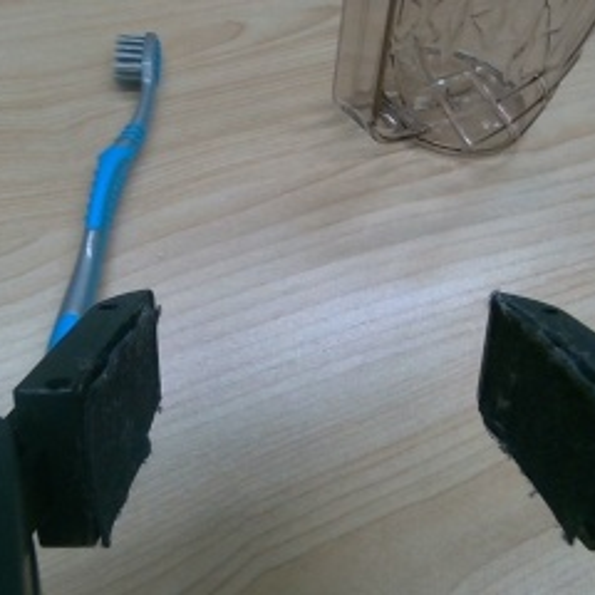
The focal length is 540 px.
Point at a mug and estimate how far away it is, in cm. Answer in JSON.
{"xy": [457, 75], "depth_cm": 18.4}
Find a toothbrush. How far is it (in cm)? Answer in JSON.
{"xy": [105, 197], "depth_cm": 17.4}
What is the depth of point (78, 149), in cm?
19.8
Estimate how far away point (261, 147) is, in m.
0.21
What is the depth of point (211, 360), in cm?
16.0
